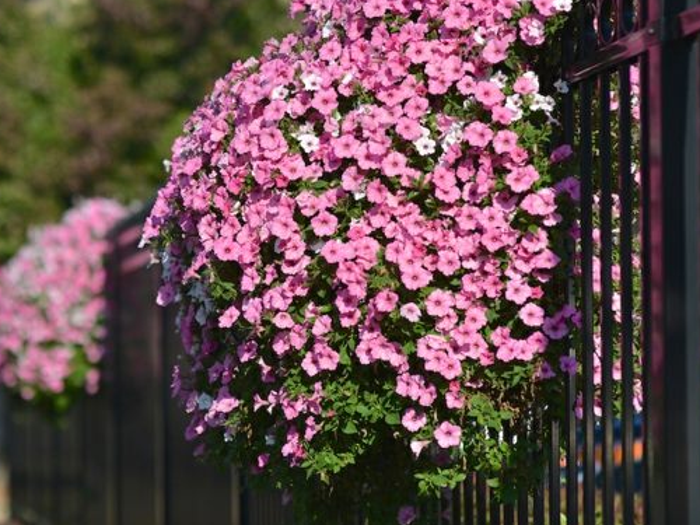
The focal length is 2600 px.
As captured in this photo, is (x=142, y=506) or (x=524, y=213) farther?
(x=142, y=506)

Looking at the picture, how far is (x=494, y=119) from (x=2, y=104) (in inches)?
1673

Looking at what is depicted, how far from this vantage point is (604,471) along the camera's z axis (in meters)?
6.55

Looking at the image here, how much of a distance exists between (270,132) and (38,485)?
757 inches

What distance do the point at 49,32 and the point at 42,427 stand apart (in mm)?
27709

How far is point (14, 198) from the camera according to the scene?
47639 mm

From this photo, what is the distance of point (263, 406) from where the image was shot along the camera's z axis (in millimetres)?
7934

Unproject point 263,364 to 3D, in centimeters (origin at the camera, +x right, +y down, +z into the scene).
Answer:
(-25, 30, 758)

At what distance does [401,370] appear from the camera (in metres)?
7.21

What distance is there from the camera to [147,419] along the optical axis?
1683 centimetres

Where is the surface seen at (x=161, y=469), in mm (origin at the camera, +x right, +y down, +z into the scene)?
(-1163, 1280, 16026)

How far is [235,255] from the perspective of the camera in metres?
7.59

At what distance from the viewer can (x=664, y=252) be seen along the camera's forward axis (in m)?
5.85

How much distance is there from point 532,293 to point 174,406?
776 centimetres

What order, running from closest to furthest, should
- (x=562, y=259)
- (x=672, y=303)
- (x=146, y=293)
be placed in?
(x=672, y=303)
(x=562, y=259)
(x=146, y=293)

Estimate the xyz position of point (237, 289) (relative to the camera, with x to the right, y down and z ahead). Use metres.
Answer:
(-0.34, 0.08, 7.79)

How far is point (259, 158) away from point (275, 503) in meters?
3.86

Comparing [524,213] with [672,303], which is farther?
[524,213]

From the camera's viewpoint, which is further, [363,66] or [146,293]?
[146,293]

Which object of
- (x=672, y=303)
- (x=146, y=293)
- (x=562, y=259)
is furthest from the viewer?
(x=146, y=293)

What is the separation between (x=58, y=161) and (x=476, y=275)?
4124 cm

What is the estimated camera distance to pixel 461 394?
7144mm

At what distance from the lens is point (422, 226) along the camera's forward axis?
23.5 ft
